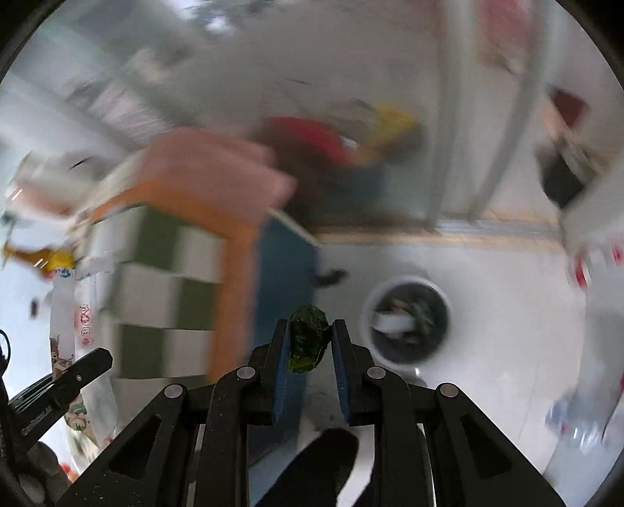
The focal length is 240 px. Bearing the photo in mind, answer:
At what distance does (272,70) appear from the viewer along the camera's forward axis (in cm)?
28.2

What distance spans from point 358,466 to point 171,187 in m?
1.069

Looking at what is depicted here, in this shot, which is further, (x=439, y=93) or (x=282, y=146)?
(x=282, y=146)

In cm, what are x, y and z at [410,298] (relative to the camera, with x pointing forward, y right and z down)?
(69.2, 30.9, 10.8)

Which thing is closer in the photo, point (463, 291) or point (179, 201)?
point (179, 201)

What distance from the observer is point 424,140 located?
401 mm

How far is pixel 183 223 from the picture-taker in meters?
0.293

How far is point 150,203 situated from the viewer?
246 mm

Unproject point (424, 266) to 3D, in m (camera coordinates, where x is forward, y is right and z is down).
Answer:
(0.818, 0.420, 0.010)

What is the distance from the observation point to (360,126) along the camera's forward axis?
0.403 m

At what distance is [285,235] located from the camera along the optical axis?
0.653 meters

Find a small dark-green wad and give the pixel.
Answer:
[307, 337]

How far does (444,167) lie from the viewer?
474 mm

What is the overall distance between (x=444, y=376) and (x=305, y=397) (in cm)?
53.4

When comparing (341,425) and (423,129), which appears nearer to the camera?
(423,129)

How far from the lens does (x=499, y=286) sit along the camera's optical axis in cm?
69.3

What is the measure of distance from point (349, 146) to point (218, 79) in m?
0.308

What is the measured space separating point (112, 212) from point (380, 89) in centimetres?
43.6
